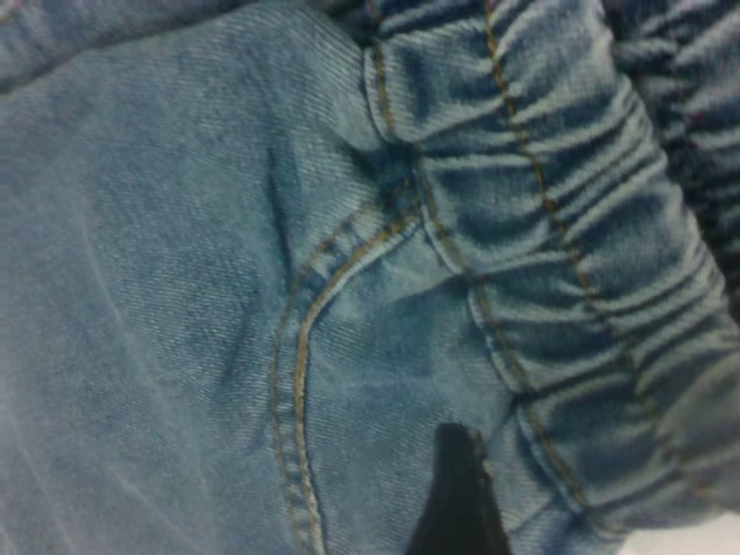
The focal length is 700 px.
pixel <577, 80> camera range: 13.6 centimetres.
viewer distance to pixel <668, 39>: 12.9 centimetres.
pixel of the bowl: Bowl not visible.
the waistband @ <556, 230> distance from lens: 14.6 centimetres.
